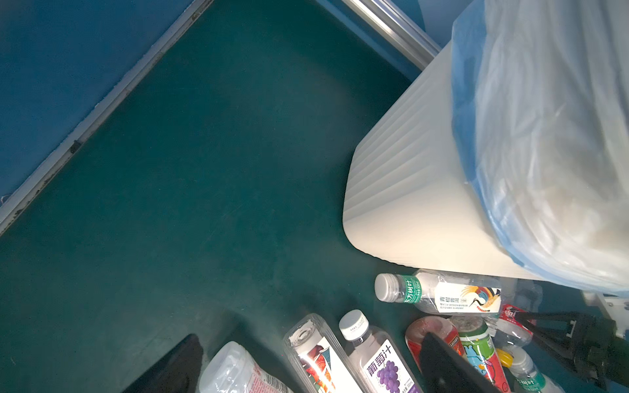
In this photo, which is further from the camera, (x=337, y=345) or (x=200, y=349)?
(x=337, y=345)

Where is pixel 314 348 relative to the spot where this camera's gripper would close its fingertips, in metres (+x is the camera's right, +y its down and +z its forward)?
(0.004, 0.103, 0.160)

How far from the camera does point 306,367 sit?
0.25 meters

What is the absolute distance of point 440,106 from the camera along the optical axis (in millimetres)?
187

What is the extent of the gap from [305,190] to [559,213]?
273 mm

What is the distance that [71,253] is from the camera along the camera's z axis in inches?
9.66

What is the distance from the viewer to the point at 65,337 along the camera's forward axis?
23.3 cm

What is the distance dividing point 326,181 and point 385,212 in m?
0.14

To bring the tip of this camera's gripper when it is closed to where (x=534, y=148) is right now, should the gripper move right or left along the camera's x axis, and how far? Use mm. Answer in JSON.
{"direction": "right", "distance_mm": 114}

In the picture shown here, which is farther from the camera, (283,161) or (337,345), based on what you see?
(283,161)

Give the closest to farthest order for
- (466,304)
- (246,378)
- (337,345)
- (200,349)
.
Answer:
(200,349)
(246,378)
(337,345)
(466,304)

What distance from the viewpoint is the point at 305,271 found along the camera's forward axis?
1.067ft

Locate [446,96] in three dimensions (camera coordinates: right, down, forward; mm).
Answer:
(113, -86, 183)

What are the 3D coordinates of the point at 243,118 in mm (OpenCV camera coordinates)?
(-102, -127, 334)

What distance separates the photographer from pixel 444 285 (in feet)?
1.11

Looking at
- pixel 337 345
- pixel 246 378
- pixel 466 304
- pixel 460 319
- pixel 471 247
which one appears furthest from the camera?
pixel 460 319

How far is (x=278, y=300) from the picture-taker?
30.6 centimetres

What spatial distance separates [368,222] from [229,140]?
0.23 metres

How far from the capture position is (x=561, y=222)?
0.11 meters

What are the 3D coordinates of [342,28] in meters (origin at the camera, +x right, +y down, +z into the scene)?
(0.060, -0.325, 0.425)

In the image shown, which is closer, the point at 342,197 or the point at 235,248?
the point at 235,248

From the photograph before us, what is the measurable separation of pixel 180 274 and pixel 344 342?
0.24 m

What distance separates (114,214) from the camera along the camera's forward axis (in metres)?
0.26

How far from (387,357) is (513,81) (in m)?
0.32

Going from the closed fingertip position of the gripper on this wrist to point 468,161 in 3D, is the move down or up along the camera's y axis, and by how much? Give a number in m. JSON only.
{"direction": "up", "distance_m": 0.078}

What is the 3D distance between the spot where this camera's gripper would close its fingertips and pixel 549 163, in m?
0.14

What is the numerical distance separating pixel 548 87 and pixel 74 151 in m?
0.43
